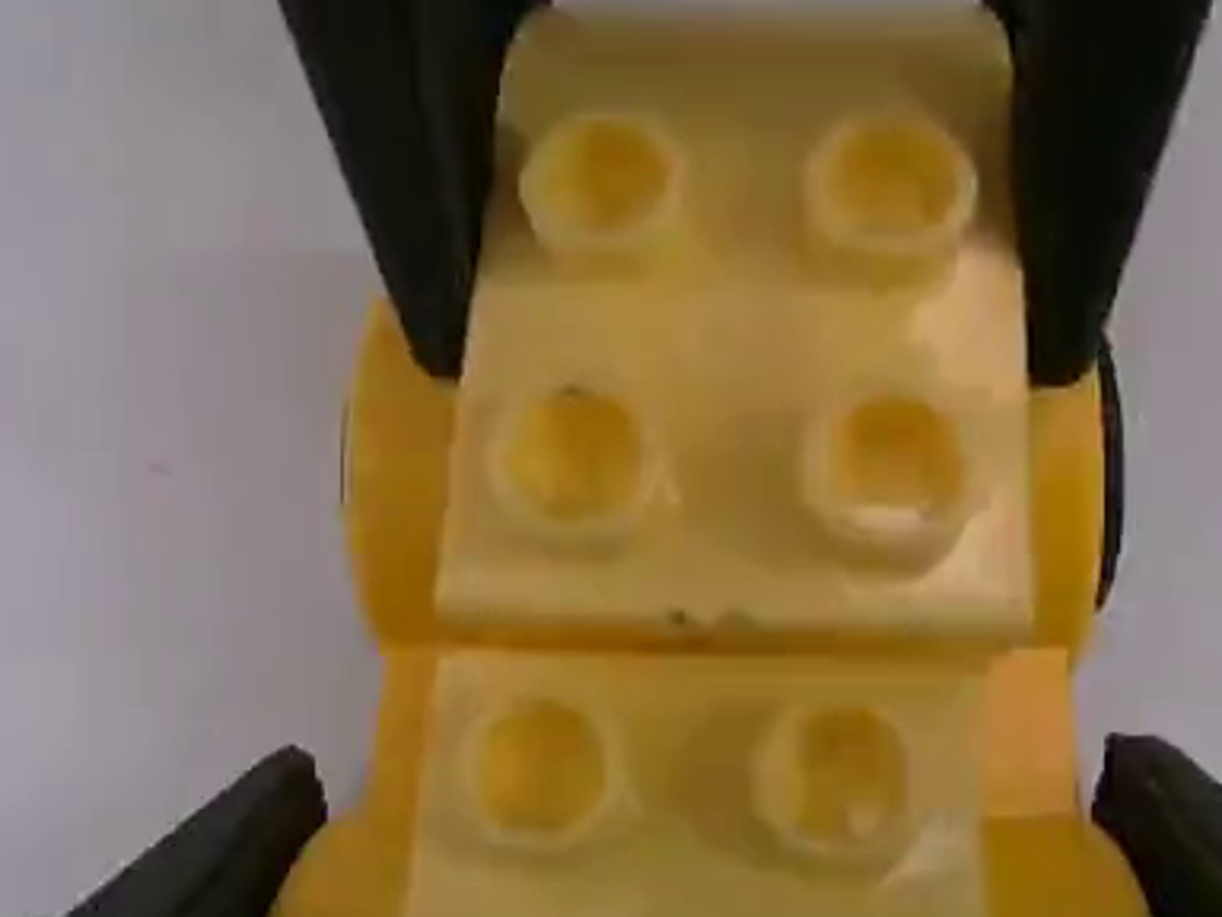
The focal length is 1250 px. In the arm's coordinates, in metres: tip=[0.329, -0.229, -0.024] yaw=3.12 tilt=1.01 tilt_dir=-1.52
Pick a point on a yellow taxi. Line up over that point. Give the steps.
Yellow taxi: pixel (698, 858)
Where the gripper would land: (717, 813)
Gap right in the image: about 0.002 m
Gap up in the image: about -0.008 m
Image right, in the arm's axes = (cos(yaw), sin(yaw)) = (cos(3.12), sin(3.12)) = (-1.000, 0.022)
Image up, in the arm's axes = (-sin(yaw), cos(yaw)) = (-0.022, -1.000)
Move = gap right * image right + gap up * image up = 0.002 * (-1.000, 0.022) + (-0.008) * (-0.022, -1.000) = (-0.002, 0.008) m
Goal = tip + move = (0.329, -0.229) + (-0.002, 0.008) = (0.327, -0.221) m
Distance to move = sqrt((-0.002)^2 + 0.008^2) = 0.008 m
Lined up to begin with (within 0.02 m)? 0.008 < 0.02, so yes
